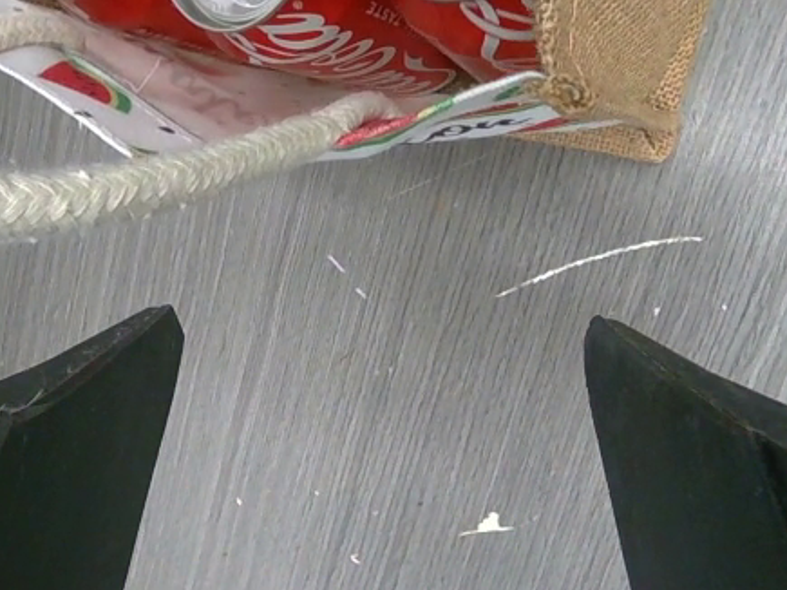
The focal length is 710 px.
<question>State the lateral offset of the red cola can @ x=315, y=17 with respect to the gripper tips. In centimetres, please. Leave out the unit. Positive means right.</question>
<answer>-1.8</answer>
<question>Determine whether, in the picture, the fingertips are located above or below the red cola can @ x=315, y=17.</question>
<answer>below</answer>
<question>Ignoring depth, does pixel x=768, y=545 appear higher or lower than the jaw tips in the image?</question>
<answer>lower</answer>
